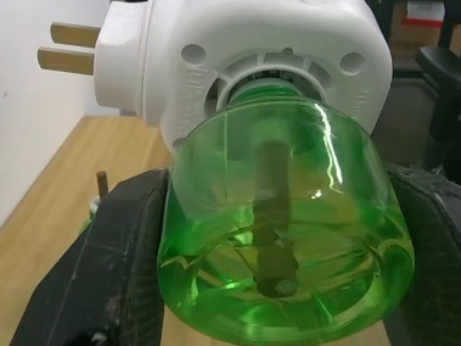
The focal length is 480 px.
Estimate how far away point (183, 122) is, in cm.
11.2
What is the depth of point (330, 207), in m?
0.070
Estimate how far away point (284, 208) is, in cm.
7.0
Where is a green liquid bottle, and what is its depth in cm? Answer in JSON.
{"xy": [287, 250], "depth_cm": 7.3}
